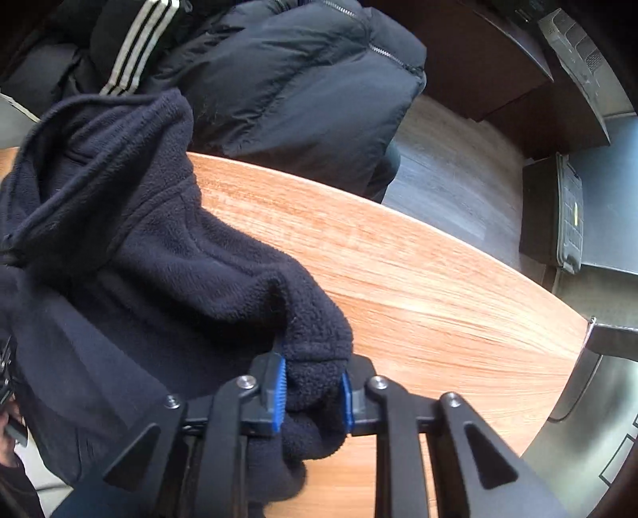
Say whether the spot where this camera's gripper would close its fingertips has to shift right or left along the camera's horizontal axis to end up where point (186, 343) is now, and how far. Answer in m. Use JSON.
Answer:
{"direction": "left", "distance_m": 0.075}

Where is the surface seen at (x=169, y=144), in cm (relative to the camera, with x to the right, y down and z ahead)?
(-7.8, -7.0, 10.8)

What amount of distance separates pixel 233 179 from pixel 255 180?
14 mm

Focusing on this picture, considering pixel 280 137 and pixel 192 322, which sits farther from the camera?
pixel 280 137

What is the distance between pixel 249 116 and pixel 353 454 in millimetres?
364

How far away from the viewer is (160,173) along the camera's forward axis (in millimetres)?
110

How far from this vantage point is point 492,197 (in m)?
0.88

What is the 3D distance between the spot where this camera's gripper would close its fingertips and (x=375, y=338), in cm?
5.0

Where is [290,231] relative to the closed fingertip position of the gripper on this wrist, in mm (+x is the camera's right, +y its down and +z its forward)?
(-12, -59, 14)

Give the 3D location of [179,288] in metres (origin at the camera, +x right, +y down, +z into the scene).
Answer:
(-0.066, 0.009, 0.111)

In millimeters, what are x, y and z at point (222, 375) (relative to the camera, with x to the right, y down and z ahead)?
(-51, 62, 128)

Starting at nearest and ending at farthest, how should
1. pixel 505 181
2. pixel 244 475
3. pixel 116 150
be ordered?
pixel 244 475 < pixel 116 150 < pixel 505 181

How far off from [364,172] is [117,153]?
0.29 meters

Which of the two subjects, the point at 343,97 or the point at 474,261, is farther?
the point at 343,97

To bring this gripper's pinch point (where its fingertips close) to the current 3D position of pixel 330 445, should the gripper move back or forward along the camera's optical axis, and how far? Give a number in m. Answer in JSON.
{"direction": "back", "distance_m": 0.031}

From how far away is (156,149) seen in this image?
0.10 m

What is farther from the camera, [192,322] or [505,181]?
[505,181]

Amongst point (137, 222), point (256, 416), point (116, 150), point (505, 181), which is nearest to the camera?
point (256, 416)

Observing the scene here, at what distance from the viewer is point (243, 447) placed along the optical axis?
0.170 ft

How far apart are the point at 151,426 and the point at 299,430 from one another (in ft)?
0.22

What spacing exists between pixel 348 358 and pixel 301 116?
0.27 meters

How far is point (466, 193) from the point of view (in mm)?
868

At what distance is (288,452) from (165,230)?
131 mm

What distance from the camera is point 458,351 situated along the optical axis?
6.38 inches

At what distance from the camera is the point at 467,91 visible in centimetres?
64.1

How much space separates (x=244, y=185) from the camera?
139mm

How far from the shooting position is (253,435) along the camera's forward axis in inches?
2.56
